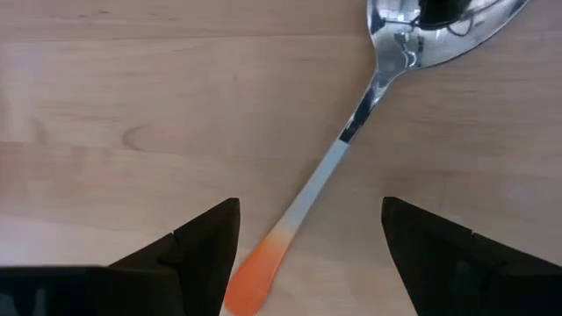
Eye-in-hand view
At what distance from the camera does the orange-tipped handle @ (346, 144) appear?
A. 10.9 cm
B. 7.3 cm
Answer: A
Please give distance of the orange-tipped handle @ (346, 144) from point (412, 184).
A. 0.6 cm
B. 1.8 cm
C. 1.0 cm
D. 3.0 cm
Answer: D
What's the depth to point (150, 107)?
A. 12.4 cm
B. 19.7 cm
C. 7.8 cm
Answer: A
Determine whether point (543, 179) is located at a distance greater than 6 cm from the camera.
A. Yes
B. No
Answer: A
